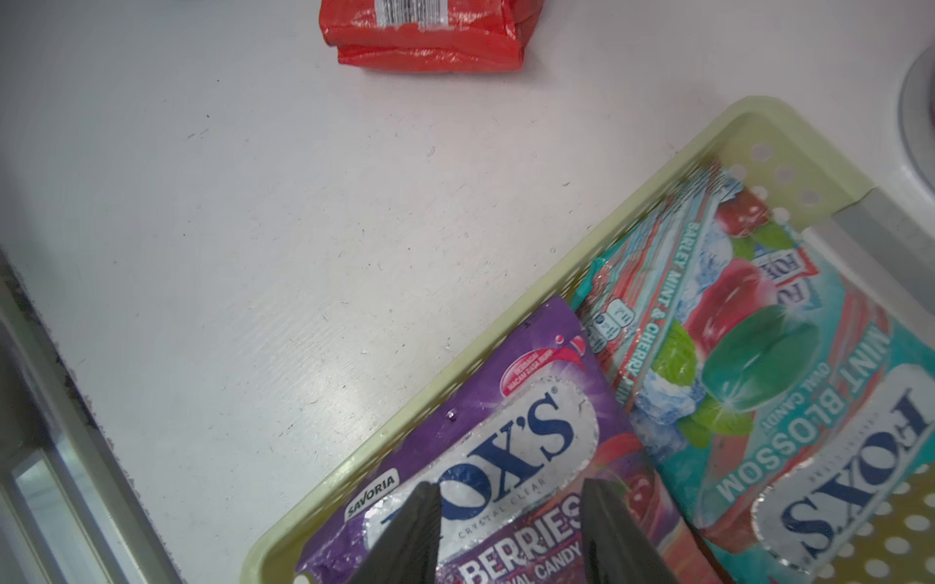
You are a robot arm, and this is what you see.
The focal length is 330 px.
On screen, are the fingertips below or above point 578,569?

above

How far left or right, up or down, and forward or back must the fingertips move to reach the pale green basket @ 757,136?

right by 116 millimetres, up by 85 millimetres, forward by 101 millimetres

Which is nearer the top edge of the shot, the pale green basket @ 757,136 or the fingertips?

the pale green basket @ 757,136

